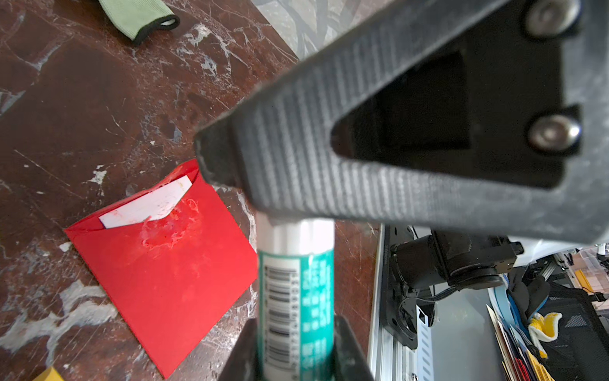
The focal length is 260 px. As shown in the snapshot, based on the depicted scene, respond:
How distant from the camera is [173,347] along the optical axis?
17.9 centimetres

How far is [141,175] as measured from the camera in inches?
8.26

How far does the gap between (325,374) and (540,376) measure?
2.178 feet

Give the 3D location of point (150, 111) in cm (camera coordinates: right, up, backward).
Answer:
(-14.3, 7.0, -23.8)

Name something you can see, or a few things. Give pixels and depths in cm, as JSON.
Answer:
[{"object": "glue stick", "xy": [297, 314], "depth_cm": 6.4}]

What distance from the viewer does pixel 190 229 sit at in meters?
0.22

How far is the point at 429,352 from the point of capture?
0.39 meters

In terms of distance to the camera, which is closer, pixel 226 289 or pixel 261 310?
pixel 261 310

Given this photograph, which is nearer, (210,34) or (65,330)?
(65,330)

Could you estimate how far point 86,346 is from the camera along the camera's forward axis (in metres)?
0.15

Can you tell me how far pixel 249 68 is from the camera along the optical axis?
375 mm

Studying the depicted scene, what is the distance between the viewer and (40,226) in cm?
15.6

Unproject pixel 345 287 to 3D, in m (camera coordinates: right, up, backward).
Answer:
(0.050, -0.110, -0.325)

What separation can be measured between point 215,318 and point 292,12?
0.55m

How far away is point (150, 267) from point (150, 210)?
0.04m

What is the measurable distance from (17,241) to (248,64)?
31.5 centimetres

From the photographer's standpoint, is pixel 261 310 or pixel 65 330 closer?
pixel 261 310

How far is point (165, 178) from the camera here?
0.725 ft
